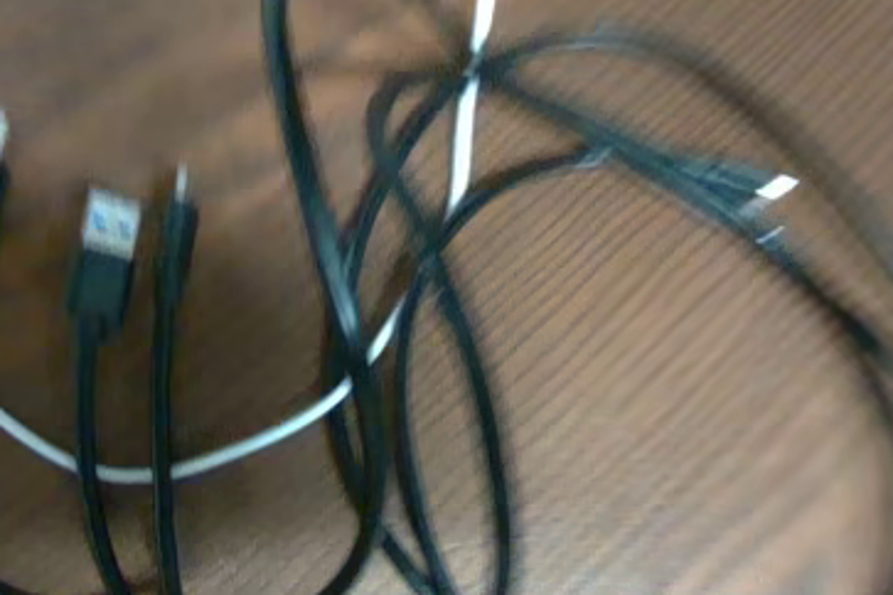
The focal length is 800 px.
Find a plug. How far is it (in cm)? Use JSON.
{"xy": [102, 276], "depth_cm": 19.8}
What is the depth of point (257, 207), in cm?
23.1
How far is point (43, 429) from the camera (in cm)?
20.8
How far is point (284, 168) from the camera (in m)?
0.235
